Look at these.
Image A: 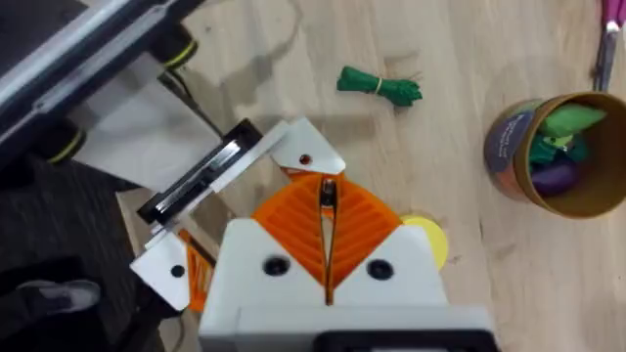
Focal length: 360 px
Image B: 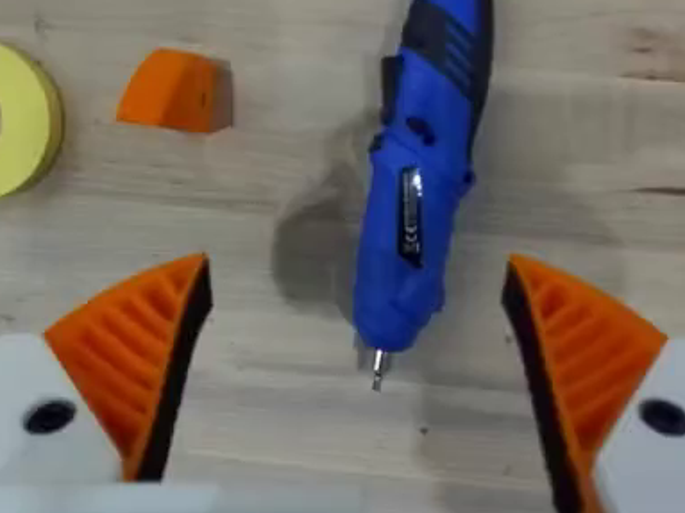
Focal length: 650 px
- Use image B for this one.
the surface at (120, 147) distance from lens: 368 mm
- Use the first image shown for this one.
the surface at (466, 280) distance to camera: 497 mm
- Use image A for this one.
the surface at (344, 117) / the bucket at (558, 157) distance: 271 mm
